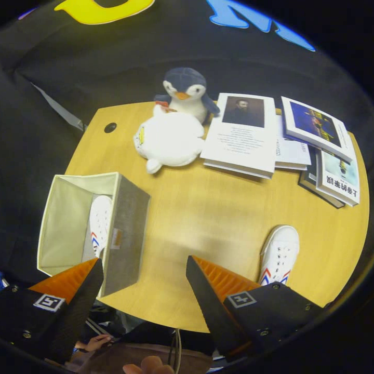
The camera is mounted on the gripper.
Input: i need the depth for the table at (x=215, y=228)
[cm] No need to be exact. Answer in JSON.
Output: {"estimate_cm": 37}
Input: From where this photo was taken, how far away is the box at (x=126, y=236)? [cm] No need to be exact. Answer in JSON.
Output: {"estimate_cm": 30}
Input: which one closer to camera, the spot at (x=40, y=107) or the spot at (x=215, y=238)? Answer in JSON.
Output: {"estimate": "spot at (x=215, y=238)"}
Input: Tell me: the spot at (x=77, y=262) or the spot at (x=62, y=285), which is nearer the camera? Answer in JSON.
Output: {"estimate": "spot at (x=62, y=285)"}
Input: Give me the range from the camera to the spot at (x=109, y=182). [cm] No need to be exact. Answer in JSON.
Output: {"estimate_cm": 31}
